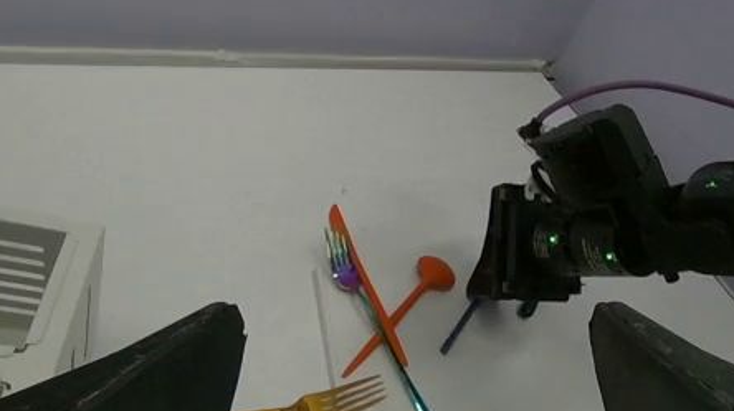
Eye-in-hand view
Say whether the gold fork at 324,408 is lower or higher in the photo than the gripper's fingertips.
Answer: In the photo, the gold fork at 324,408 appears lower than the gripper's fingertips.
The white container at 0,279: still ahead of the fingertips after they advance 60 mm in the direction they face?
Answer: Yes
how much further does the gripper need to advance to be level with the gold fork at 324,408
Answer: Around 126 mm to go.
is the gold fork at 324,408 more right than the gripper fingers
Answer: No
